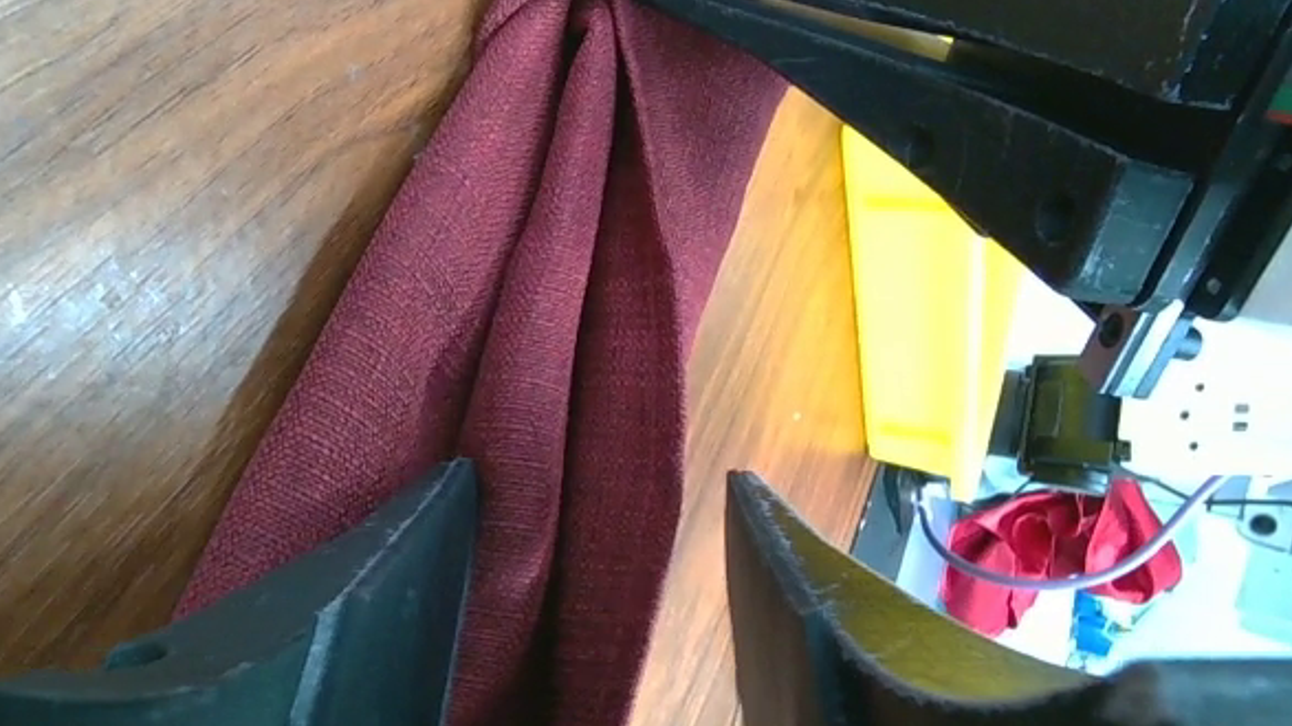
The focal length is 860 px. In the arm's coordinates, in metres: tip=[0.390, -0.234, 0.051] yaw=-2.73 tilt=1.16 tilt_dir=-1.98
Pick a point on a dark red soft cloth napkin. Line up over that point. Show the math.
Dark red soft cloth napkin: pixel (513, 322)
Where the gripper would land: (518, 467)
Offset right in the picture: about 0.007 m
Offset up in the picture: about 0.025 m
Picture right, in the arm's axes = (cos(yaw), sin(yaw)) = (cos(-2.73), sin(-2.73)) = (-0.916, -0.400)
Picture up, in the arm's axes = (-sin(yaw), cos(yaw)) = (0.400, -0.916)
Move = offset right * picture right + offset up * picture up = 0.007 * (-0.916, -0.400) + 0.025 * (0.400, -0.916) = (0.004, -0.026) m
Target = tip + move = (0.390, -0.234) + (0.004, -0.026) = (0.394, -0.260) m
Length of the move = sqrt(0.004^2 + (-0.026)^2) = 0.026 m
Lined up to begin with (within 0.02 m)? 0.026 >= 0.02, so no
